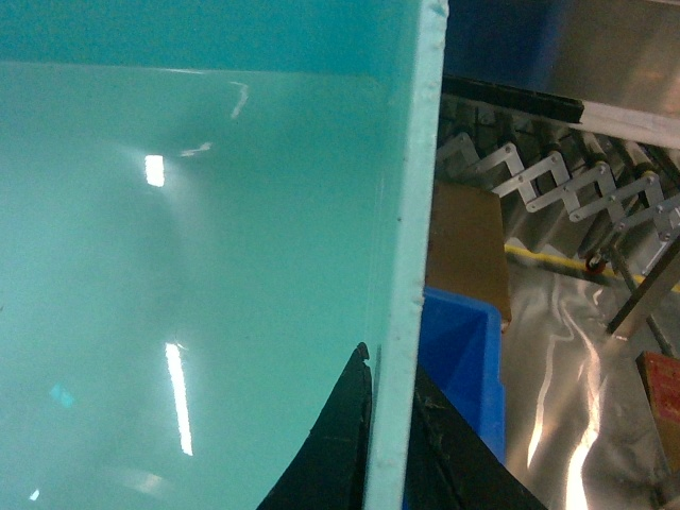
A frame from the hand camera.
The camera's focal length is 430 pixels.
What is the true 3D distance from pixel 218,165 to pixel 435,428? (in centimetres) Digits only.
12.9

What is the true 3D distance from pixel 480,207 to pixel 276,318? (in centimetres) Digits only.
95.9

What is the true 3D distance from pixel 35,321 to pixel 548,118? (in centimetres) Digits only.
124.0

Range to pixel 548,118? (in centimetres) Digits only.
113.2

Judge whether pixel 549,132 lies more than 60 cm away from the camera.
Yes.

Depth of pixel 276,318 from the viewer? (in centimetres) Digits only.
15.4

